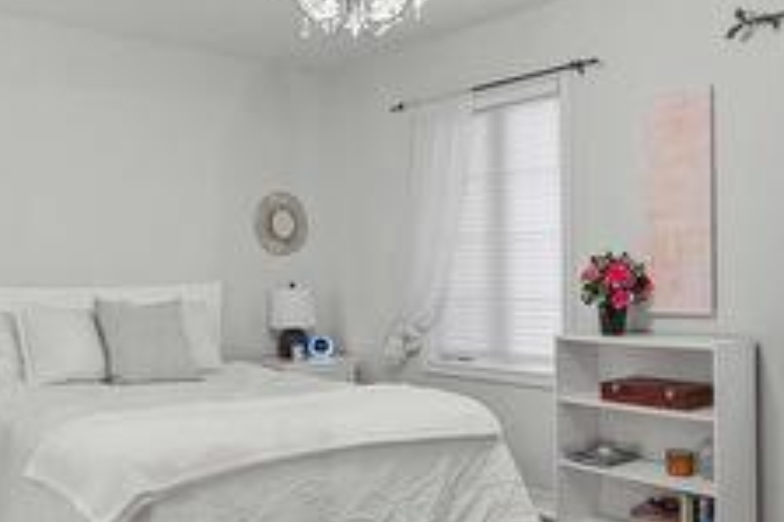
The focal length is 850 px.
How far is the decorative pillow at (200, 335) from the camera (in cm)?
439.5
